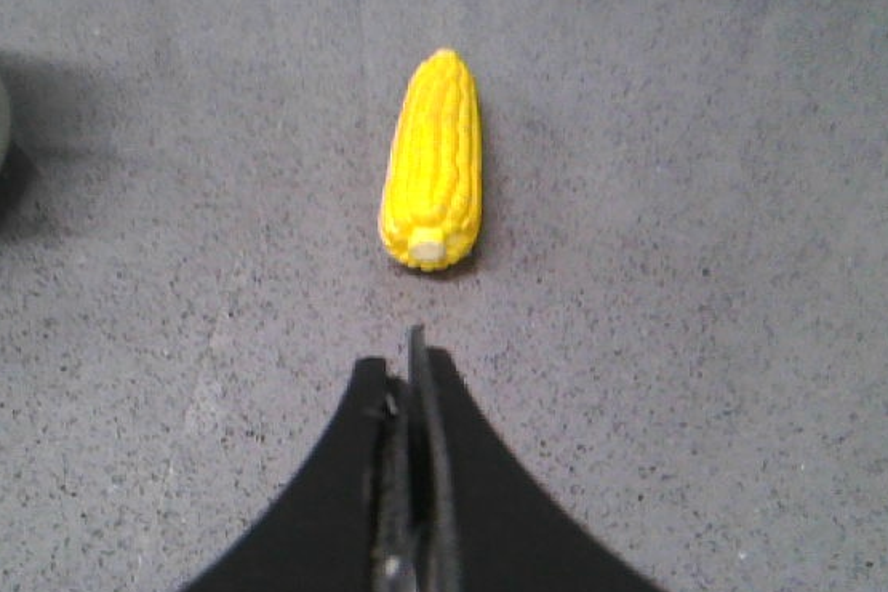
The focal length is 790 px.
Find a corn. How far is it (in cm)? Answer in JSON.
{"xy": [429, 216], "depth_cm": 37.1}
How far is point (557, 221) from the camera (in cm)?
42.6
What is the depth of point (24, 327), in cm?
37.8
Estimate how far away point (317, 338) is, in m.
0.370
